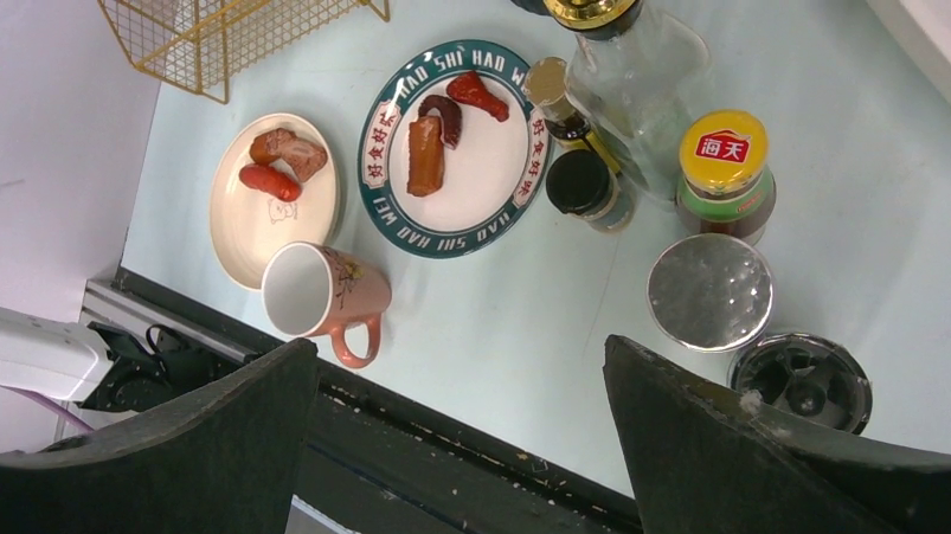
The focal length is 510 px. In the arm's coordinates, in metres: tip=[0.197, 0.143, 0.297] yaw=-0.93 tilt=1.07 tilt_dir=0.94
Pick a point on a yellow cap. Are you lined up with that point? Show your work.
Yellow cap: pixel (724, 145)
Spot straight below the gripper: (635, 343)
Error right in the picture ≈ 0.072 m
Error up in the picture ≈ 0.080 m
Picture right, in the arm's axes = (cos(yaw), sin(yaw)) = (cos(-0.93), sin(-0.93)) = (0.598, -0.802)
Picture up, in the arm's axes = (-sin(yaw), cos(yaw)) = (0.802, 0.598)
Move = error right × picture right + error up × picture up = 0.072 × (0.598, -0.802) + 0.080 × (0.802, 0.598) = (0.107, -0.010) m
Goal = tip + move = (0.197, 0.143) + (0.107, -0.010) = (0.304, 0.133) m
Distance to move = √(0.107² + (-0.010)²) = 0.107 m
Lined up (within 0.02 m)? 0.107 ≥ 0.02, so no
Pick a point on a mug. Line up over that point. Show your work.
Mug: pixel (336, 304)
Spot straight below the gripper: (635, 343)
Error right in the picture ≈ -0.217 m
Error up in the picture ≈ 0.032 m
Picture right, in the arm's axes = (cos(yaw), sin(yaw)) = (cos(-0.93), sin(-0.93)) = (0.598, -0.802)
Picture up, in the arm's axes = (-sin(yaw), cos(yaw)) = (0.802, 0.598)
Move = error right × picture right + error up × picture up = -0.217 × (0.598, -0.802) + 0.032 × (0.802, 0.598) = (-0.104, 0.193) m
Goal = tip + move = (0.197, 0.143) + (-0.104, 0.193) = (0.093, 0.336) m
Distance to move = √((-0.104)² + 0.193²) = 0.219 m
Lined up to begin with (within 0.02 m)? 0.219 ≥ 0.02, so no
